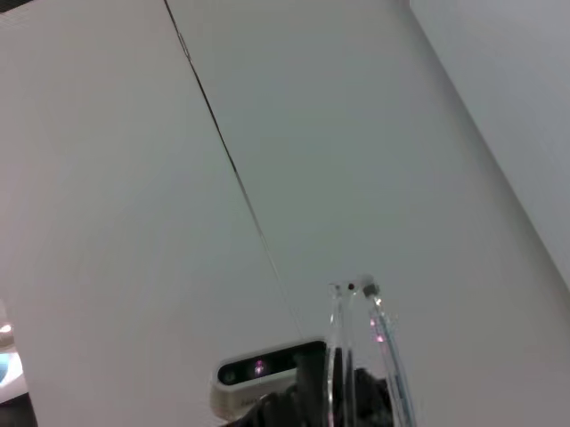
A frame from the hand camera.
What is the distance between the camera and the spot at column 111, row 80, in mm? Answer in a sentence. Along the camera's viewing axis, the spot at column 111, row 80 is 837 mm out.
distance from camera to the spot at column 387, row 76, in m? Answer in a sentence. The spot at column 387, row 76 is at a depth of 0.83 m.
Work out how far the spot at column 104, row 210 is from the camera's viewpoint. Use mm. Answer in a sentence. The spot at column 104, row 210 appears at a camera distance of 797 mm.
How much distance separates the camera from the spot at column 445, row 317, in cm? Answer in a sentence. The spot at column 445, row 317 sits 75 cm from the camera.
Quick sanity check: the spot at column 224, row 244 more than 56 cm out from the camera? Yes.
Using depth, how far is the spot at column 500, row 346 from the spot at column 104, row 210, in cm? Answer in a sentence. The actual distance between the spot at column 500, row 346 and the spot at column 104, row 210 is close to 59 cm.
